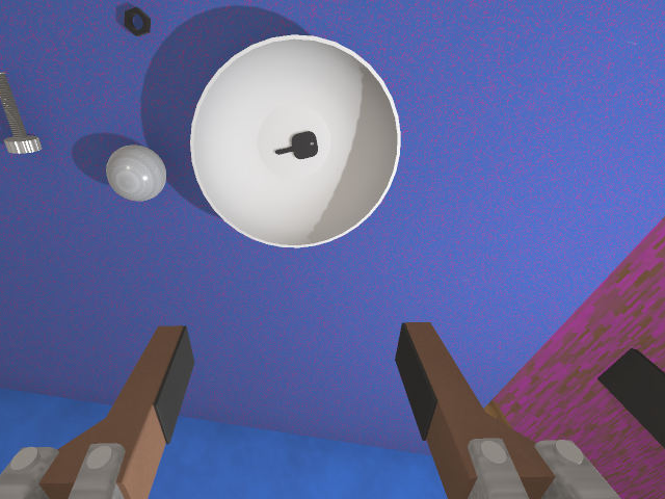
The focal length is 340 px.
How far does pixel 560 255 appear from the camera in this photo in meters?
0.50

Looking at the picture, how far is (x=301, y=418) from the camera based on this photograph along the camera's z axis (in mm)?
618

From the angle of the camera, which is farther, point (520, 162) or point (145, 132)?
point (520, 162)

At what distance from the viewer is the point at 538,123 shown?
400mm

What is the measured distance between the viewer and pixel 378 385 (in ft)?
1.95

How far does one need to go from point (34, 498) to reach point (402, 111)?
0.39 metres

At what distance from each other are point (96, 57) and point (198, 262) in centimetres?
24.2

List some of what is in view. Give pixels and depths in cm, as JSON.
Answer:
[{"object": "ball", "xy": [136, 173], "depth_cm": 30.8}, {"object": "nut", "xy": [130, 25], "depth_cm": 28.5}, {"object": "bowl", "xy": [267, 122], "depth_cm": 35.0}, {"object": "bolt", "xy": [15, 119], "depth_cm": 29.8}, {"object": "key", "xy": [301, 146], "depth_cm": 36.5}]

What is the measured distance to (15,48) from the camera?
0.28 m

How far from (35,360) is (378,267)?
0.53 metres

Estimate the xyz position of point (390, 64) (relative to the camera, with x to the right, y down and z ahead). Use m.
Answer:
(0.054, -0.182, 0.346)

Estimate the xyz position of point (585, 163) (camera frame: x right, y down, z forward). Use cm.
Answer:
(28.8, -9.9, 43.3)

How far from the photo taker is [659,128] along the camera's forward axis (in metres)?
0.42

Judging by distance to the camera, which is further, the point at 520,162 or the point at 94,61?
the point at 520,162

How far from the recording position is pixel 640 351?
1662 mm

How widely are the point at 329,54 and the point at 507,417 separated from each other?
2011 millimetres

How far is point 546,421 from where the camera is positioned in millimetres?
1871
